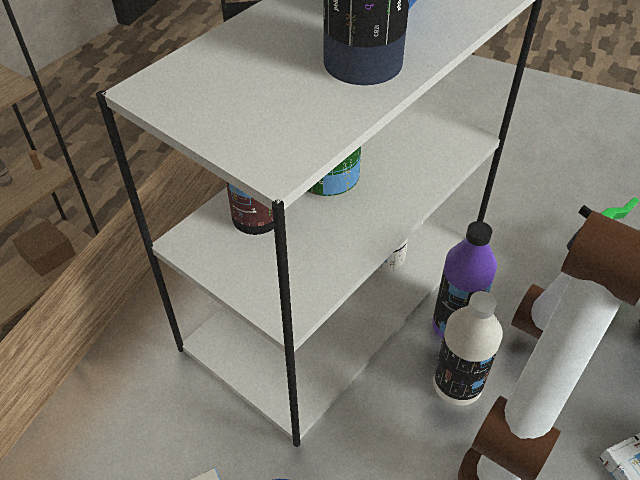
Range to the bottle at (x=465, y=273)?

32.5 inches

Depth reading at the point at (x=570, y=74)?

107.4 inches

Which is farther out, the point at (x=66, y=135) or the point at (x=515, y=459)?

the point at (x=66, y=135)

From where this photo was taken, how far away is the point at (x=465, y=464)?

30.9 inches

